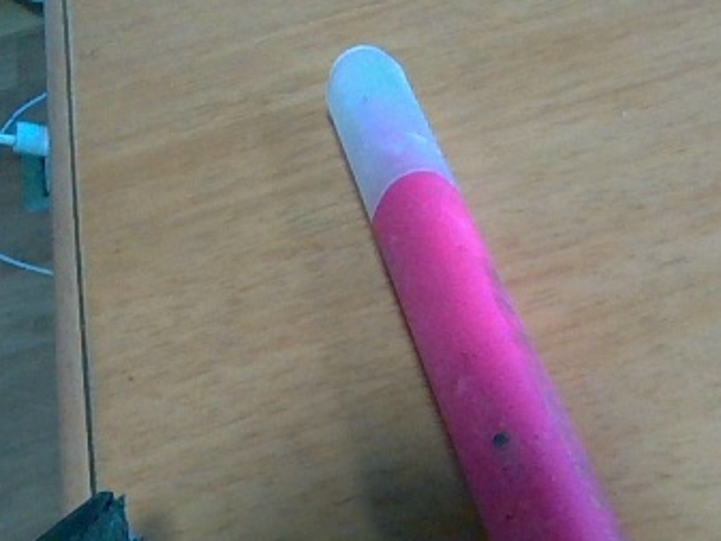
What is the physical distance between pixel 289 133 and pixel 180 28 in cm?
5.3

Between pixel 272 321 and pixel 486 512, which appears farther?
pixel 272 321

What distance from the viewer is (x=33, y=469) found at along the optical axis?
0.77 metres

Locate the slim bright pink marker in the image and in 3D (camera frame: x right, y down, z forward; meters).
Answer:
[529, 477], at (0.020, 0.025, 0.100)

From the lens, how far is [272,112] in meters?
0.18

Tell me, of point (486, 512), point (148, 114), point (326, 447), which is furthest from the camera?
point (148, 114)

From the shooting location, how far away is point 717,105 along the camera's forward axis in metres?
0.15

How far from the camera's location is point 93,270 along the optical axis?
158 millimetres

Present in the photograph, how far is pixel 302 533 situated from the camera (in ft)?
0.38

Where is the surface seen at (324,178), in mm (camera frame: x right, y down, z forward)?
(-7, -17, 160)

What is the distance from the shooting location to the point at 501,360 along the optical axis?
11.1cm

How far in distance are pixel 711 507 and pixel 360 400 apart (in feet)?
0.17

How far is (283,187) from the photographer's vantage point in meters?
0.16

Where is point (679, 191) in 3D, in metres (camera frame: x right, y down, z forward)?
(0.052, -0.013, 0.139)

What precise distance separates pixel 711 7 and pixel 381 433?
107 millimetres

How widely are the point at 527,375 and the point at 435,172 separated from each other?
4.2 centimetres

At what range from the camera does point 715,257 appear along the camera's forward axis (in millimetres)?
129

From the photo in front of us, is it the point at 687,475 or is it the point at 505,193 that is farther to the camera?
the point at 505,193
